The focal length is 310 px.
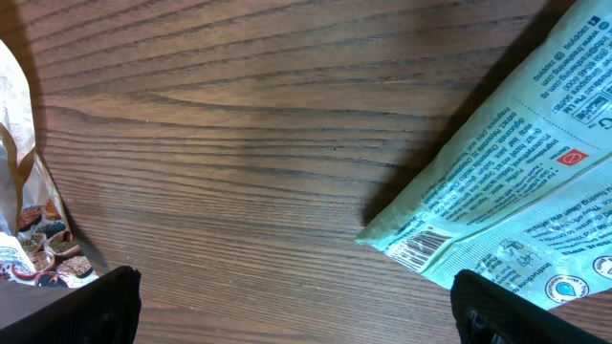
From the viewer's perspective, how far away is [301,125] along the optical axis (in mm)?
133

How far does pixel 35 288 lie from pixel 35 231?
146 millimetres

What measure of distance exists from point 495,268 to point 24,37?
0.810 feet

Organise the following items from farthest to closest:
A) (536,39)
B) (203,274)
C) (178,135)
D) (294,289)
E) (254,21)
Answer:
(203,274), (294,289), (178,135), (254,21), (536,39)

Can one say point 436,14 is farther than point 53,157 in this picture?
No

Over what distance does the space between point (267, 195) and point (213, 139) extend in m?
0.038

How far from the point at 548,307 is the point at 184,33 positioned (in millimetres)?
189

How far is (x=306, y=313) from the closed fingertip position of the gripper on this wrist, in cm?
11.1

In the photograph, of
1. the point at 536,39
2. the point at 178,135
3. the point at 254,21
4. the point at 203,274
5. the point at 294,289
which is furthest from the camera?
the point at 203,274

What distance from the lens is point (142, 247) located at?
211mm

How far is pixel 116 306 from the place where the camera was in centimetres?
8.3

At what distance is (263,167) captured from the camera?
0.490 ft

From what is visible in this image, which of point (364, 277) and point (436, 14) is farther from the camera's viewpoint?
point (364, 277)

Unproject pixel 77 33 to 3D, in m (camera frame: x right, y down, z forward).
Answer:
(-0.106, -0.065, 0.145)

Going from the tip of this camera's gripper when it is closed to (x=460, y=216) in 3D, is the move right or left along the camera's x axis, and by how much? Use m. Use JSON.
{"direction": "right", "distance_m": 0.061}

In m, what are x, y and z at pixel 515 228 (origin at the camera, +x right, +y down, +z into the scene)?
(0.081, 0.022, 0.118)

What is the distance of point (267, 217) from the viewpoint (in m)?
0.163

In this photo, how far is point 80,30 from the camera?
0.470 ft

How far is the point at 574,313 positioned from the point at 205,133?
18.9 centimetres

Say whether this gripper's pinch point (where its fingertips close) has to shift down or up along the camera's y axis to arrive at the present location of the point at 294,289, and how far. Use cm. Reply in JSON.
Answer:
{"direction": "down", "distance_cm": 3.6}

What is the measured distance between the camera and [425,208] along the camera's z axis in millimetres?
122

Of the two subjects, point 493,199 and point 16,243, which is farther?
point 16,243

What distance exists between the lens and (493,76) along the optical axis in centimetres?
10.4

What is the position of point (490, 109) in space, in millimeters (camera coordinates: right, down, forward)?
(61, -20, 100)

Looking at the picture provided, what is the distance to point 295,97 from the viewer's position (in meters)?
0.128

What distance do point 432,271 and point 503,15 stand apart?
0.104 meters

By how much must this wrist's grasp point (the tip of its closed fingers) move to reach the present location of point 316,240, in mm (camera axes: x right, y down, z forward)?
(7, 1, 66)
